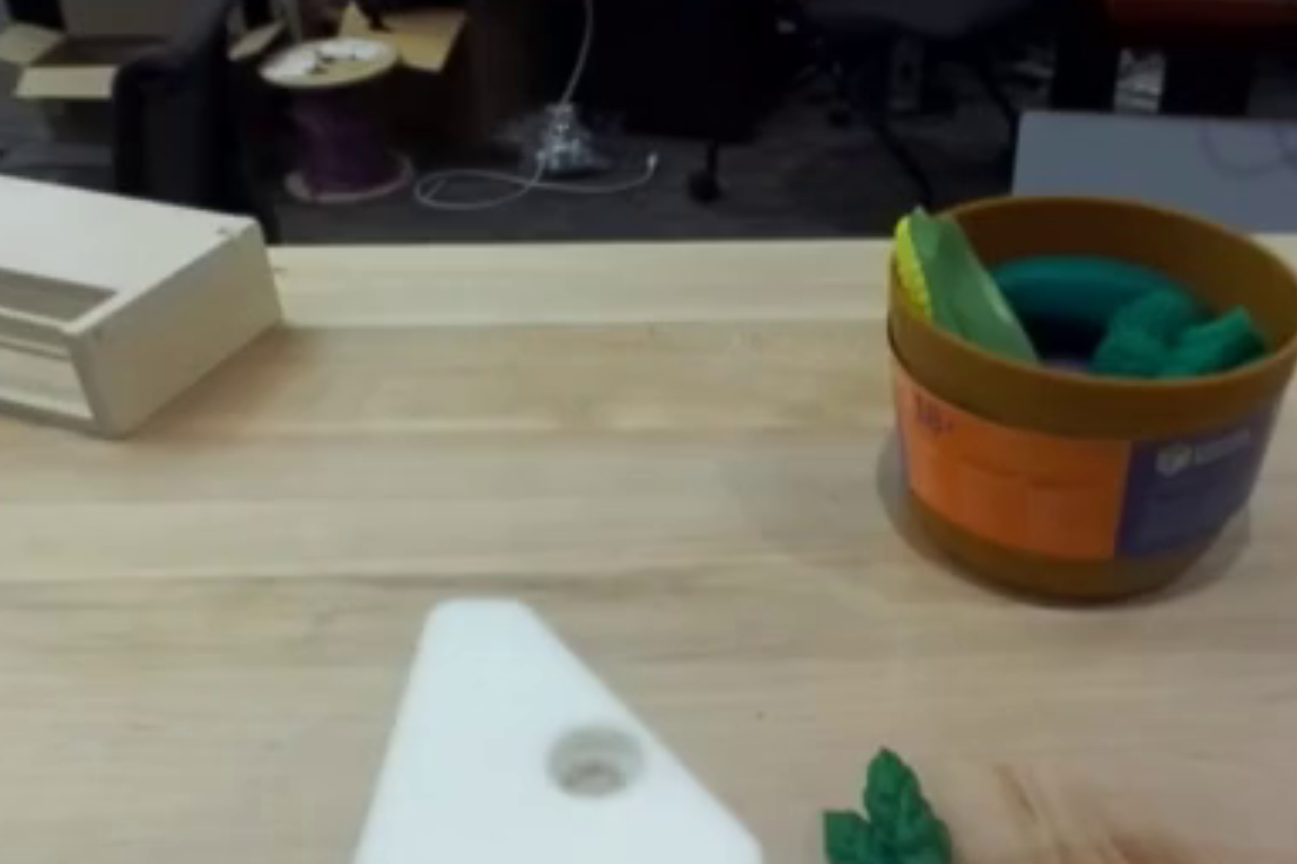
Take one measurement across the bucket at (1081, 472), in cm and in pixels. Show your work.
Actual size ≈ 12.1 cm
Opposite edges: (894, 390), (1277, 408)
Size in pixels = sqrt((1277 - 894)^2 + (408 - 390)^2) = 383 px
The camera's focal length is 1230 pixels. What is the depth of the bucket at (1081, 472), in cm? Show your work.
Depth = focal length * actual size / size in pixels = 1230 * 12.1 / 383 = 38.9 cm
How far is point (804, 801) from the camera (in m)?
0.364
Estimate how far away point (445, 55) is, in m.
2.903
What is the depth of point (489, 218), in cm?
281.3
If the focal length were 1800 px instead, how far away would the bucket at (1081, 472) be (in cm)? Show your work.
Depth = focal length * actual size / size in pixels = 1800 * 12.1 / 383 = 56.9 cm
